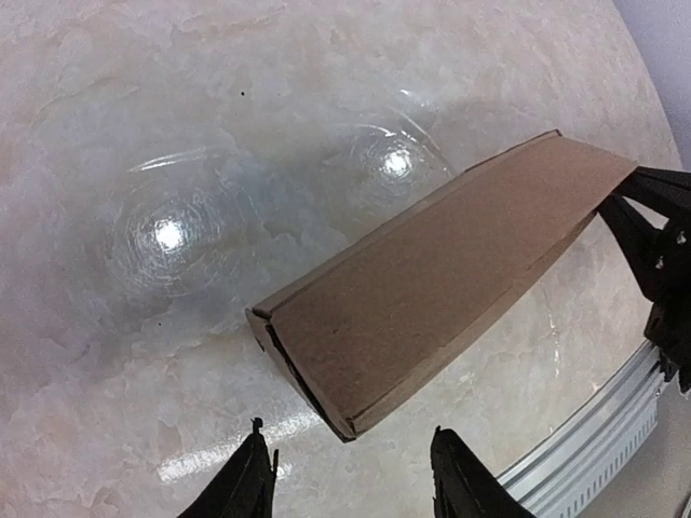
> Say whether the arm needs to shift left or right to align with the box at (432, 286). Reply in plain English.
The box at (432, 286) lies to the gripper's right.
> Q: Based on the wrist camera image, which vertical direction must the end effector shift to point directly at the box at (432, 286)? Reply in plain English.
To be aimed dead at the box at (432, 286), I should move in my camera view up.
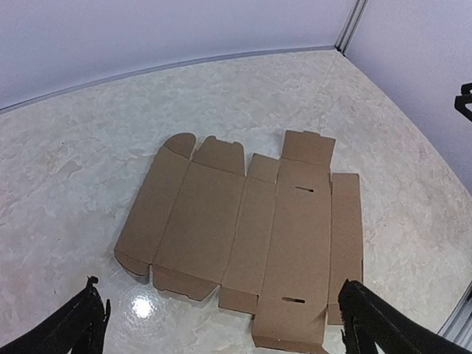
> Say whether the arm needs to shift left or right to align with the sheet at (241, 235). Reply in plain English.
The sheet at (241, 235) lies to the gripper's right.
